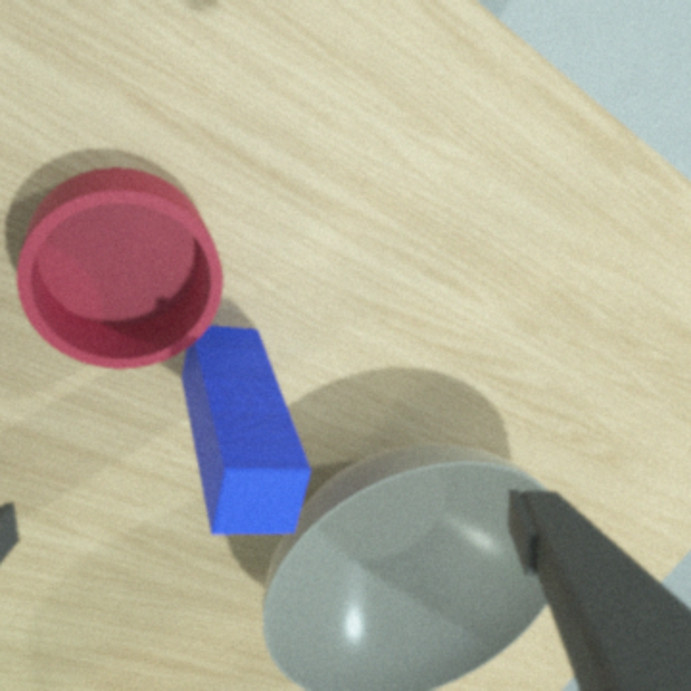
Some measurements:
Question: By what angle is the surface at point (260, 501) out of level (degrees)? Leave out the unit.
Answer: 0

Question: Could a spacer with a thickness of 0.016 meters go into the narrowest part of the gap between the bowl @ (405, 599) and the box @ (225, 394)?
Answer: Yep.

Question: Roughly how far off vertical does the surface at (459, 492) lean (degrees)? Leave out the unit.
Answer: 49

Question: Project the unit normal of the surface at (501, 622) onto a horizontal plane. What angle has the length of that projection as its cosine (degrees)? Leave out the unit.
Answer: 18

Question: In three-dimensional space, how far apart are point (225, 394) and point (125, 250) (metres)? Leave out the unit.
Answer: 0.070

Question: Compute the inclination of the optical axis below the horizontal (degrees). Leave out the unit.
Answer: 56

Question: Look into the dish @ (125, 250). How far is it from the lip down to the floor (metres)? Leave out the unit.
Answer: 0.025

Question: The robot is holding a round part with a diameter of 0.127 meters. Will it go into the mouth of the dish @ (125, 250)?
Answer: Nope.

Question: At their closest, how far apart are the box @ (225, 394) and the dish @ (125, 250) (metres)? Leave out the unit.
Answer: 0.006

